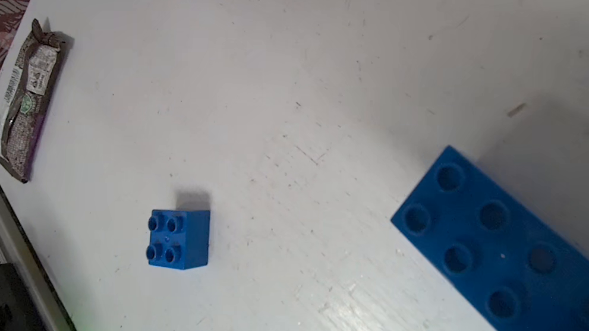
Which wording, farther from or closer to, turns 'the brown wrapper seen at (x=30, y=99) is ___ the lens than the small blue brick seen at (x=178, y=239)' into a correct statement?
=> Farther from
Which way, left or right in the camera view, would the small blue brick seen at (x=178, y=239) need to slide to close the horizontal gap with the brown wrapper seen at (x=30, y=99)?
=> Left
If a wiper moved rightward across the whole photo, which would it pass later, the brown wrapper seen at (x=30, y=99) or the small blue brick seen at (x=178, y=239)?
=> The small blue brick
